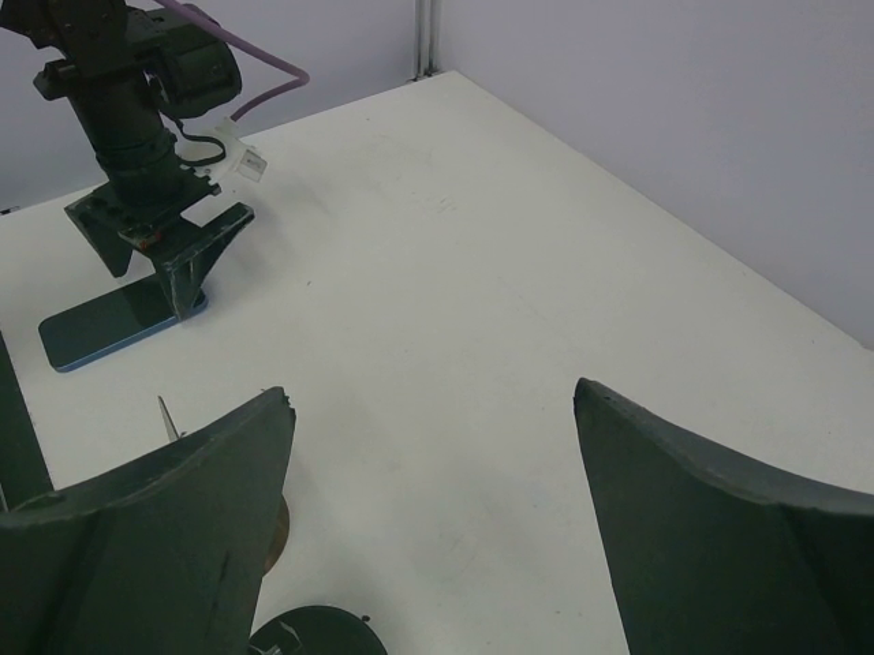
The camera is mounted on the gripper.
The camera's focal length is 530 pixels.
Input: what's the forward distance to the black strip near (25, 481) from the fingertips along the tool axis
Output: 9.4 cm
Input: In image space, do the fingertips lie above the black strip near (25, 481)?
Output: Yes
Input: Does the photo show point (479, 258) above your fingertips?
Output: Yes
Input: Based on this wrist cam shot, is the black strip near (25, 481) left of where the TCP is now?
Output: Yes
